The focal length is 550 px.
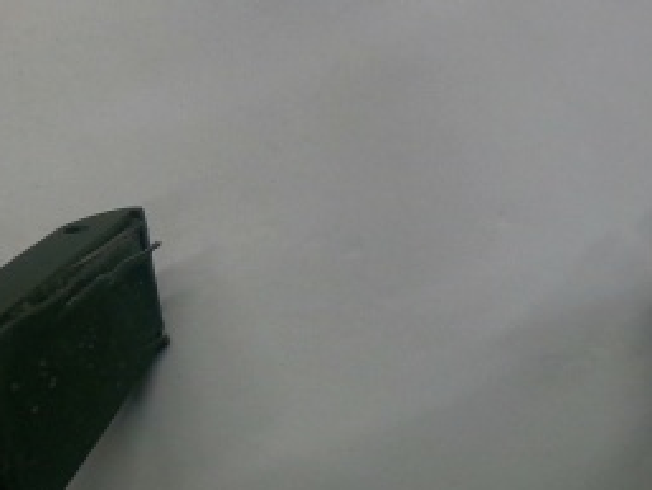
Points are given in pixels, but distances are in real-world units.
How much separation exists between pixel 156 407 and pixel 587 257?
8.6 cm

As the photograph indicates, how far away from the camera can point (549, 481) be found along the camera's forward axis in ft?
0.302

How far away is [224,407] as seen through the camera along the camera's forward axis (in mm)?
102

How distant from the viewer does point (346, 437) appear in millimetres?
98

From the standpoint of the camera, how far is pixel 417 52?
4.98 inches

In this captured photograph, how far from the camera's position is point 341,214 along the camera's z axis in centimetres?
11.3

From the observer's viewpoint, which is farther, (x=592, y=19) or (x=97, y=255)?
(x=592, y=19)

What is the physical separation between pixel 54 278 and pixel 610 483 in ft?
0.305

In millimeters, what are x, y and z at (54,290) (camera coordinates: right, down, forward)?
(-32, 5, 70)

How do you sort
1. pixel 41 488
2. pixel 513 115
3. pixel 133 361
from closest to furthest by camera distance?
pixel 41 488 → pixel 133 361 → pixel 513 115

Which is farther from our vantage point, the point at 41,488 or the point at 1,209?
the point at 1,209

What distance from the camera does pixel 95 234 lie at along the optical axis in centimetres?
8.2

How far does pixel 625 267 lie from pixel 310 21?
0.090 meters

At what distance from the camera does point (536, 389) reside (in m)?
0.097

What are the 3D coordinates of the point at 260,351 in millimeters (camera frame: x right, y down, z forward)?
(-12, 20, 105)

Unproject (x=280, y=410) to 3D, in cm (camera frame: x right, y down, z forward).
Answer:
(-0.8, 3.0, 10.1)

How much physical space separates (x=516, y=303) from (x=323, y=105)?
2.34 inches

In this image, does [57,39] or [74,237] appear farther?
[57,39]

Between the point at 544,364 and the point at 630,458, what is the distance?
0.071ft

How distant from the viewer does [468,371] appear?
100 mm

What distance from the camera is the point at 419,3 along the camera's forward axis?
0.132 metres

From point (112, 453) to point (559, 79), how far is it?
119 mm

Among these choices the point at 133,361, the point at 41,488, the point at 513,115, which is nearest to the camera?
the point at 41,488
